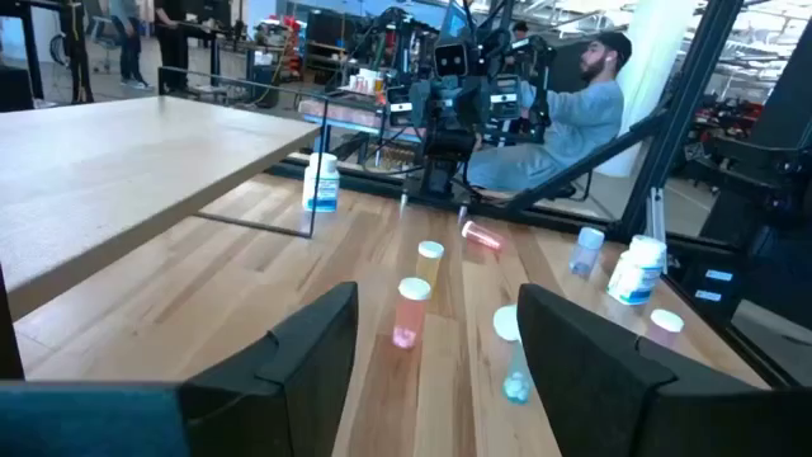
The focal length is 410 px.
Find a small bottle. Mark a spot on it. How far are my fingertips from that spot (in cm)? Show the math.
Where the fingertips would meet: at (446, 303), depth ≈ 11.0 cm
Small bottle: at (415, 290), depth ≈ 34.7 cm
Ahead = object depth - fingertip depth = 34.7 - 11.0 = 23.7 cm
Right of the fingertips ≈ -0.4 cm
Down from the fingertips ≈ 3.0 cm
Distance = sqrt(ahead^2 + right^2 + down^2) = sqrt(23.7^2 + (-0.4)^2 + 3.0^2) = 23.9 cm
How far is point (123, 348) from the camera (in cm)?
30.6
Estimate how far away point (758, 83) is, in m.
3.25
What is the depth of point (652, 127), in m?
0.67
